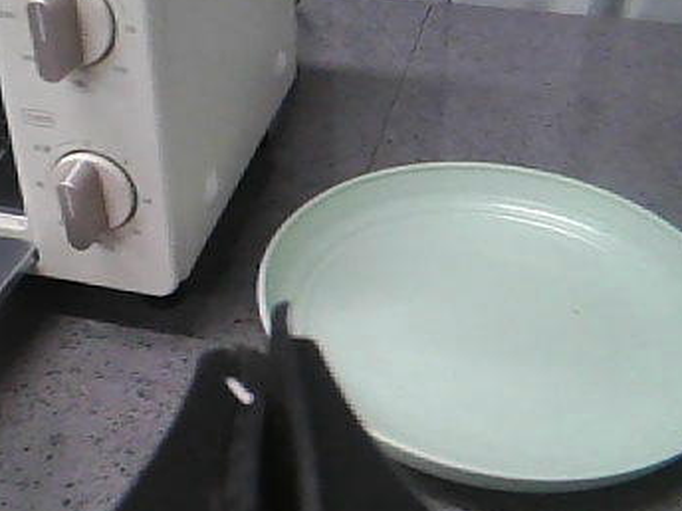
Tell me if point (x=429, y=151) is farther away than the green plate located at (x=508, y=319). yep
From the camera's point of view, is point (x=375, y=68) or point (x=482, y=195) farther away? point (x=375, y=68)
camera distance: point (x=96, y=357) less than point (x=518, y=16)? yep
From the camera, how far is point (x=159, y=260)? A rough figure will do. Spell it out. forty centimetres
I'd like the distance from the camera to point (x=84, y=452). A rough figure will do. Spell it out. thirty-eight centimetres
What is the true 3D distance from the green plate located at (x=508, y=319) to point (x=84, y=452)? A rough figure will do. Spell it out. nineteen centimetres
